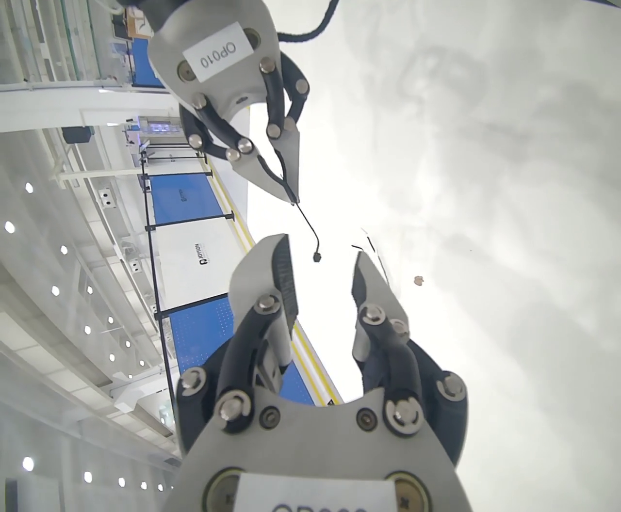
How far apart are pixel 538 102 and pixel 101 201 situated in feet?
20.792

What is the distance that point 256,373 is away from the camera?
2.77 inches

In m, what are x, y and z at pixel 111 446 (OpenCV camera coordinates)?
(-4.018, 3.734, 4.145)

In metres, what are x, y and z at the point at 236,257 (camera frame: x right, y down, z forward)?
(-0.988, 0.011, 2.867)

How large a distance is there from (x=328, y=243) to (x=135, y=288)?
635.3 centimetres

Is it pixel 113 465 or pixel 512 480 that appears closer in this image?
pixel 512 480

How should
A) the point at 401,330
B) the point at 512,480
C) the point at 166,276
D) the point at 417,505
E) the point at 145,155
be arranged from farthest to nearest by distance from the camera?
the point at 145,155
the point at 166,276
the point at 512,480
the point at 401,330
the point at 417,505

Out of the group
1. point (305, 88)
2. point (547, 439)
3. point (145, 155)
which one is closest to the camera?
point (305, 88)

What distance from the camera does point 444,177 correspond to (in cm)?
21.5

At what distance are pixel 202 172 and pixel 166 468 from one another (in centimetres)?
633.0

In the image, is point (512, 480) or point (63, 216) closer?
point (512, 480)

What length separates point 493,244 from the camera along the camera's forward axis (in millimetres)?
191

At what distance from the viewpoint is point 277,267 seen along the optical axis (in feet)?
0.344

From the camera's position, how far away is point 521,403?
7.54 inches

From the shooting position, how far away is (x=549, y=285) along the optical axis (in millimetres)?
163

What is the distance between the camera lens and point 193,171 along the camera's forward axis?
3951 millimetres

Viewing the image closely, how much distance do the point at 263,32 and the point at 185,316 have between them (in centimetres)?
245.9

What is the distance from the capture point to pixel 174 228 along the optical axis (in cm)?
291.5

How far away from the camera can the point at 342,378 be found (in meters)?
0.443

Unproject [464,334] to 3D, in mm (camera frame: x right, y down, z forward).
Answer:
(149, 79, 228)

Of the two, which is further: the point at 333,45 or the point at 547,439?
the point at 333,45

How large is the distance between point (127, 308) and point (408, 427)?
6.822 metres

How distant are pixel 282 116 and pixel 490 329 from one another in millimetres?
245
